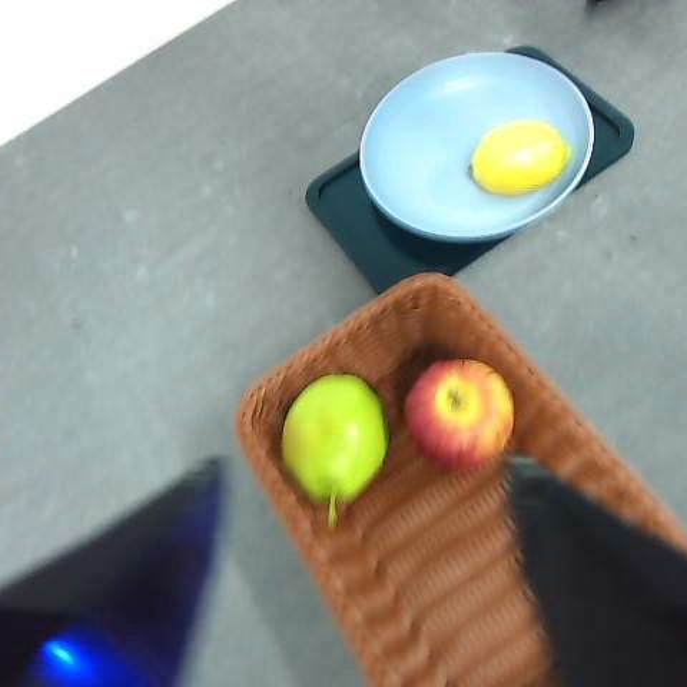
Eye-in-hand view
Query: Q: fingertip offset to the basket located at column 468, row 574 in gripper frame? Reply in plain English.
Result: Relative to the gripper's fingertips, the basket located at column 468, row 574 is positioned 7.1 centimetres right, 23.2 centimetres down and 24.8 centimetres forward.
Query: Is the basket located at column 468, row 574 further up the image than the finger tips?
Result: No.
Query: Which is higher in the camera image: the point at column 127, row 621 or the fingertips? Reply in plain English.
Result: The fingertips are higher in the camera image.
